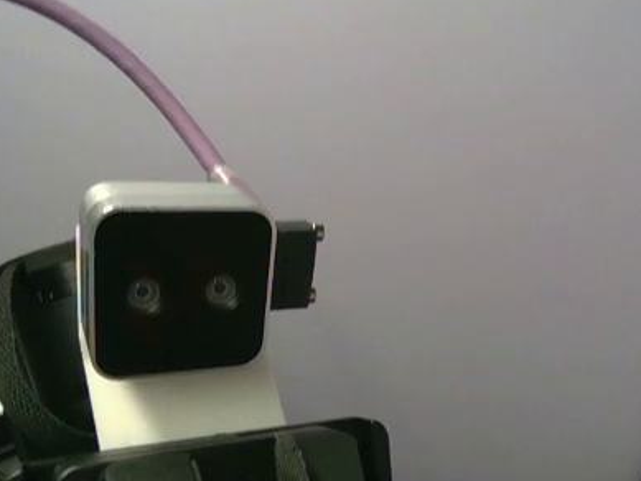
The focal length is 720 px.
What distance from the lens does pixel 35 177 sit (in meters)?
0.604

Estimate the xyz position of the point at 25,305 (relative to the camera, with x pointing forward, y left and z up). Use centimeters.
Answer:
(22.8, 9.4, -2.1)

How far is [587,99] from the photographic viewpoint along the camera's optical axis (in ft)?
2.234

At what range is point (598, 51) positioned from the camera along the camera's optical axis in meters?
0.663

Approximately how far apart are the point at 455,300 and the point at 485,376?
11.4cm

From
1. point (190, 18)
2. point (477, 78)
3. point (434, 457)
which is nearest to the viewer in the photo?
point (190, 18)

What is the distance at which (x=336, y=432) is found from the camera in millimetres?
169

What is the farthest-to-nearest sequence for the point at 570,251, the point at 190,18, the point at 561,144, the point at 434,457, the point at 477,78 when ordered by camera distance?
the point at 434,457
the point at 570,251
the point at 561,144
the point at 477,78
the point at 190,18

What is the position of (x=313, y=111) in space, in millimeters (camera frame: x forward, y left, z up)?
(632, 5, 111)

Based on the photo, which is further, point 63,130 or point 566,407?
point 566,407

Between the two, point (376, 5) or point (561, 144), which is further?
point (561, 144)

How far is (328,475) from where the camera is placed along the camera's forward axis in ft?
0.512

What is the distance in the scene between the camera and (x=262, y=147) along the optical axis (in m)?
0.635

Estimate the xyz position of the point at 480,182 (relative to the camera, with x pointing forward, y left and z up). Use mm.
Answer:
(694, -155, 56)

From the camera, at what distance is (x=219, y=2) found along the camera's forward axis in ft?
1.906

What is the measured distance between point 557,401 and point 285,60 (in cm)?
51.6

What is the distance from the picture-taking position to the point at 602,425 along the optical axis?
0.867m

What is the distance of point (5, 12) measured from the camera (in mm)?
553

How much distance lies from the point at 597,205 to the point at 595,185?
0.022 meters

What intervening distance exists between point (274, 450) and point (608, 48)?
0.616 metres

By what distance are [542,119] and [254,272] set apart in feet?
1.873

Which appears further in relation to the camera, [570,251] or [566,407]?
[566,407]

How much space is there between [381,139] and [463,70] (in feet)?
0.309
